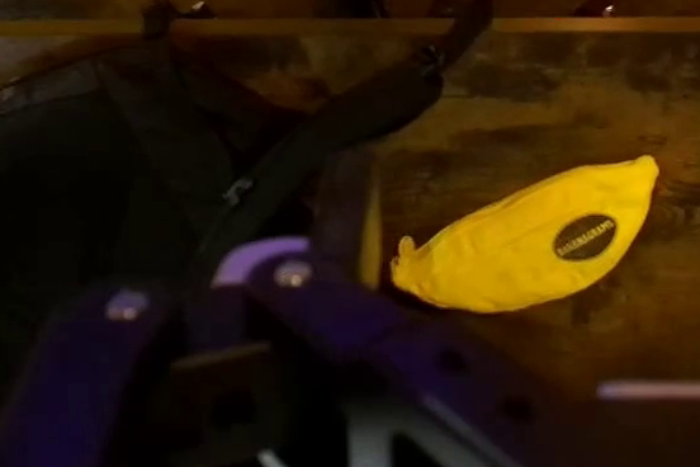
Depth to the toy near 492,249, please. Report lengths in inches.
27.3 in

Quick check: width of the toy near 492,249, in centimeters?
8.6 cm

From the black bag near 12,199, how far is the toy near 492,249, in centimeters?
33.8 cm

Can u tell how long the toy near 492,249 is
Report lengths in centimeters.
19.5 cm

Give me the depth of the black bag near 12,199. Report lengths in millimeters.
636 mm

